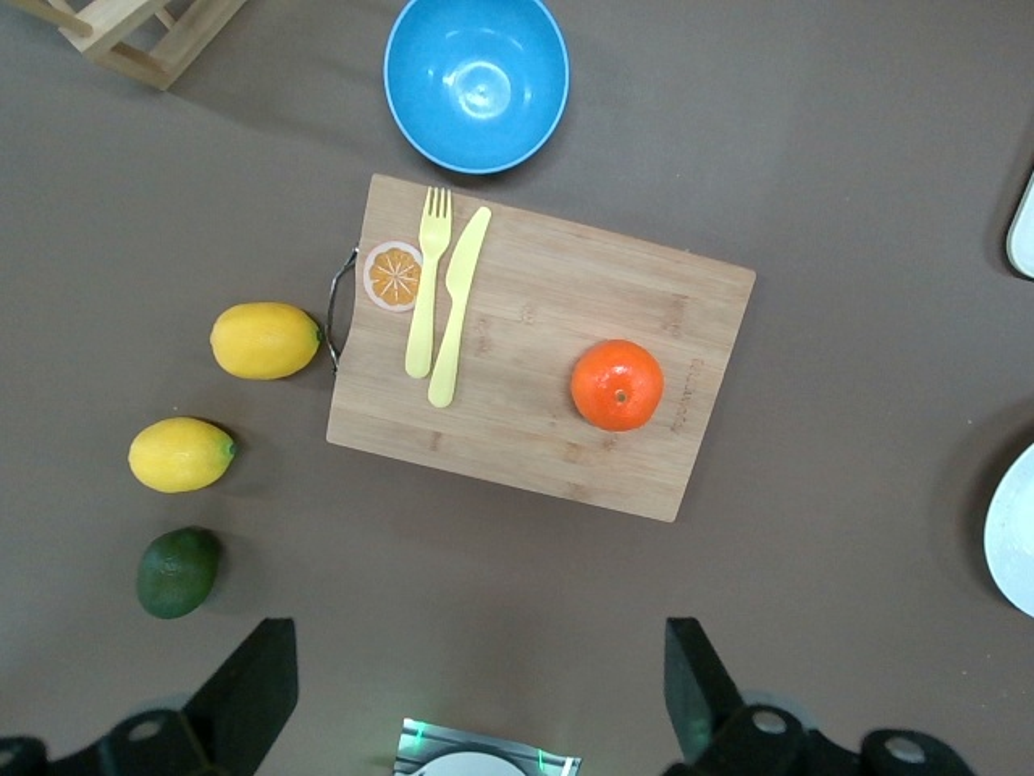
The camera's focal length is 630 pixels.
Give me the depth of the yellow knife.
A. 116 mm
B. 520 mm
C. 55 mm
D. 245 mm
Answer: B. 520 mm
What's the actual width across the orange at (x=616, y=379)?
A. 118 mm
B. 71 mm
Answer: B. 71 mm
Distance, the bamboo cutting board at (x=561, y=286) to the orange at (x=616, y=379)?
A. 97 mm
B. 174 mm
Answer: A. 97 mm
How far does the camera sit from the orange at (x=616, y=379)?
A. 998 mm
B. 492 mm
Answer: B. 492 mm
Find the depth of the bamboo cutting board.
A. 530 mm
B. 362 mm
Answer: A. 530 mm
